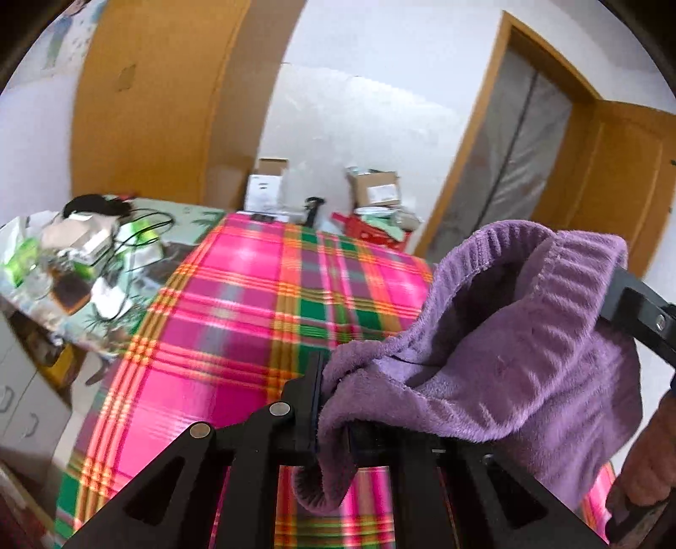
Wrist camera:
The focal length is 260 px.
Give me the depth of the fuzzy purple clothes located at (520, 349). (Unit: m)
0.073m.

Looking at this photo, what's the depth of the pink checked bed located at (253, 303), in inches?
12.0in.

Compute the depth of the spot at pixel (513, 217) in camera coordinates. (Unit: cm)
146.8cm.

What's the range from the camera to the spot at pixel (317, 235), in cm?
50.5cm.

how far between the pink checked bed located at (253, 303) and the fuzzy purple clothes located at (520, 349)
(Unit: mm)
284mm.

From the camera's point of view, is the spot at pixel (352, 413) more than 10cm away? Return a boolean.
False

